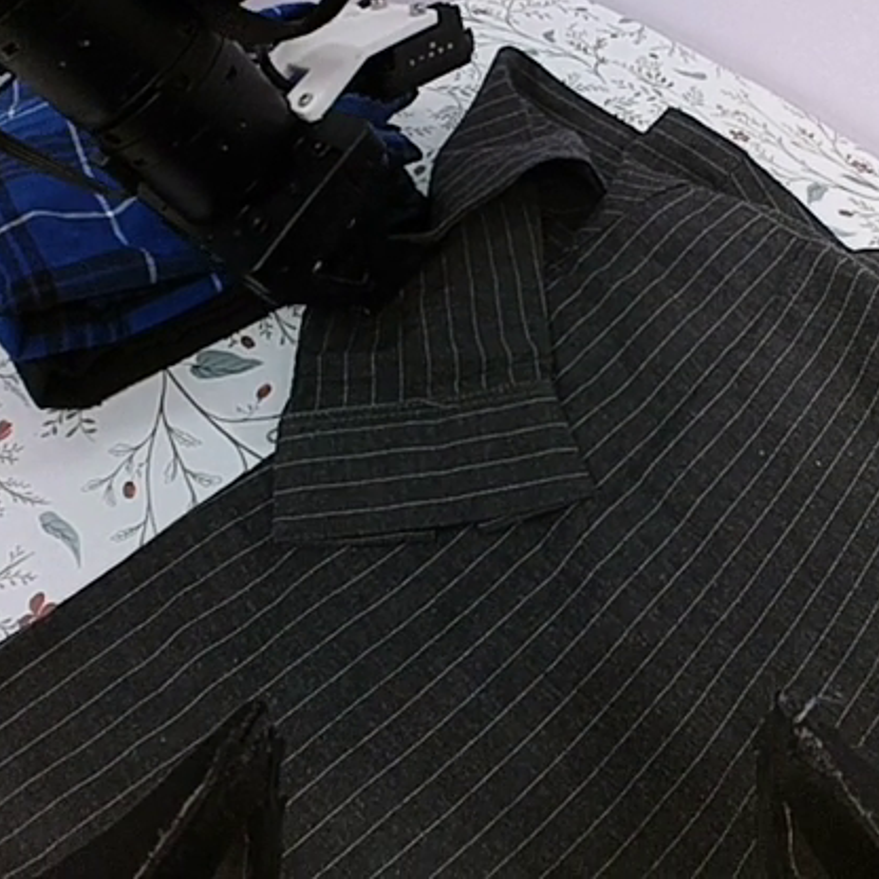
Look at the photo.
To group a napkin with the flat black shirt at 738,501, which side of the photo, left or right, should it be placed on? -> Right.
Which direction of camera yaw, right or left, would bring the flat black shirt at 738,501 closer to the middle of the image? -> Right.
